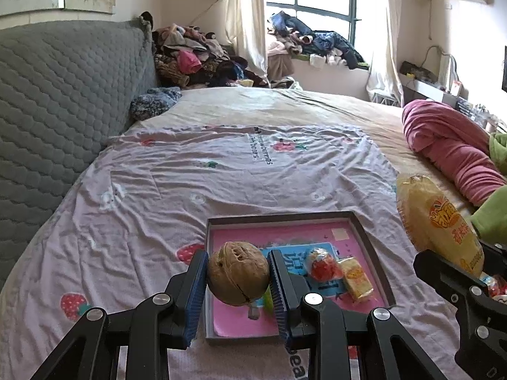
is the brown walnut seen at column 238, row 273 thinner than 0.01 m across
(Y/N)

N.

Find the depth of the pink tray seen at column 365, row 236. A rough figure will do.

Approximately 39 cm.

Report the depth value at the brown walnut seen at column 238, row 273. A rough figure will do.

Approximately 10 cm.

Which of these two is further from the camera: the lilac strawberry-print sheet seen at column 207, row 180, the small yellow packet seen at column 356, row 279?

The lilac strawberry-print sheet.

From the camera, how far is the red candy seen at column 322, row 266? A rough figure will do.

Approximately 32 cm.

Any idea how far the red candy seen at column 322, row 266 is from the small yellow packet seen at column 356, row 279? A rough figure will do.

Approximately 7 cm.

